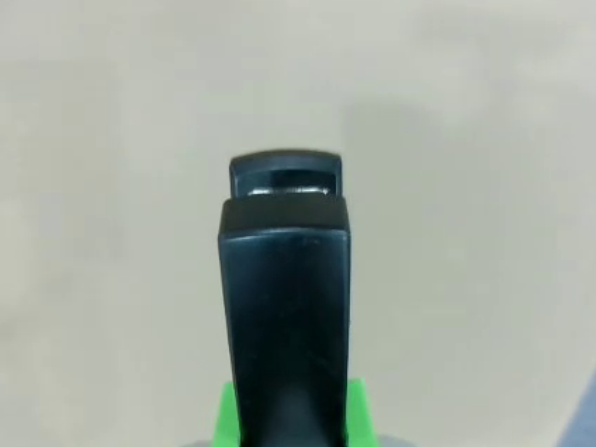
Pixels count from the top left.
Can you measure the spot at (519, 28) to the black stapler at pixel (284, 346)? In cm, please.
23.2 centimeters
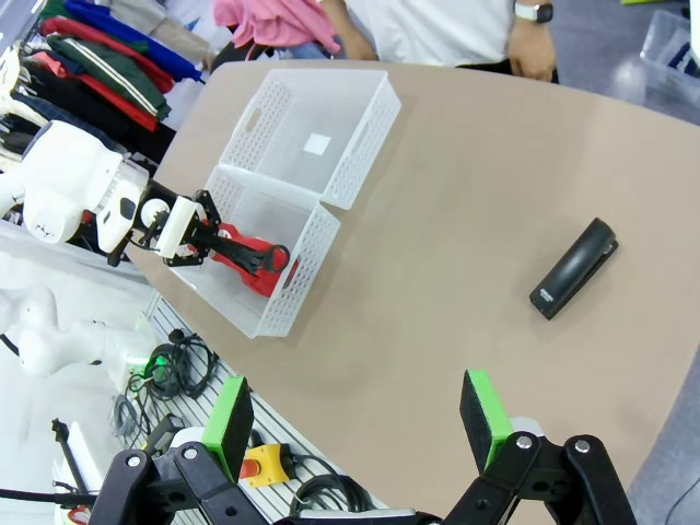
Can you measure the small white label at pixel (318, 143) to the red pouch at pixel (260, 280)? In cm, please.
26.5 centimeters
